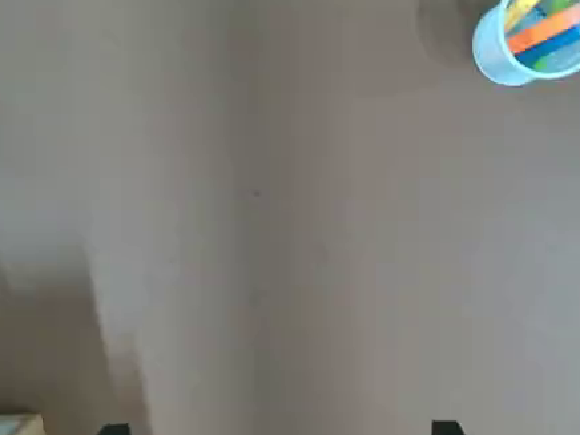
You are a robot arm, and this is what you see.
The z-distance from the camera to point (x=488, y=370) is 57 cm.
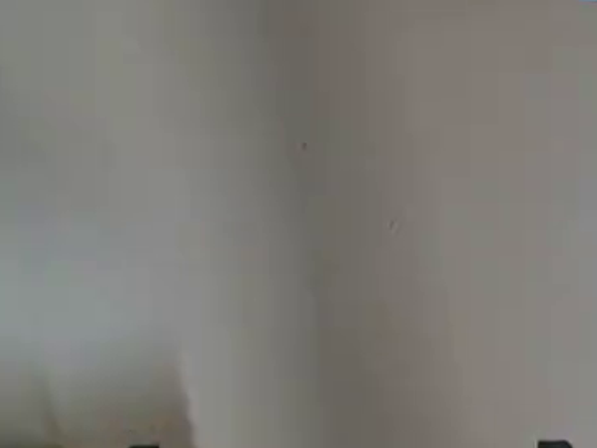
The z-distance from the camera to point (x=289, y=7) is 57 cm.
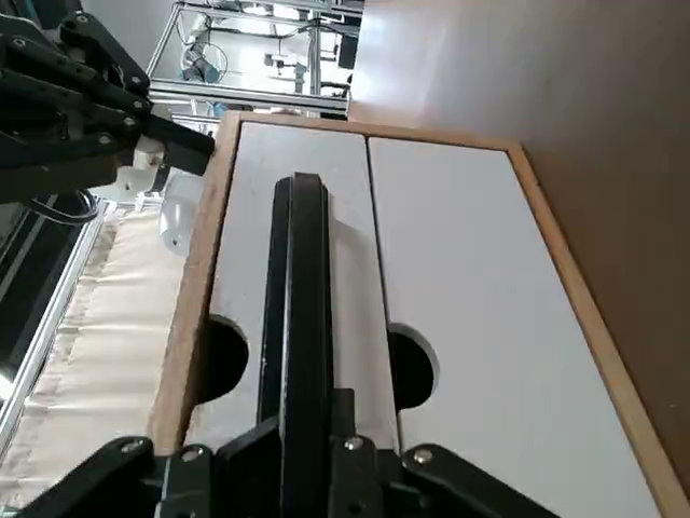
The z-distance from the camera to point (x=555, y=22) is 27 cm.
